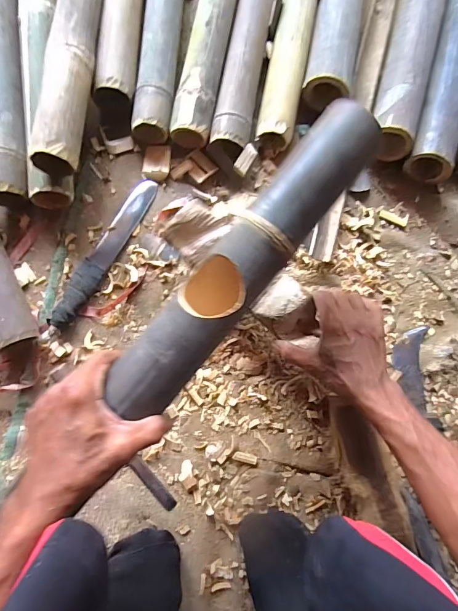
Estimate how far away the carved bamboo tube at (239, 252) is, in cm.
38.4
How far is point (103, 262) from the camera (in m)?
0.542
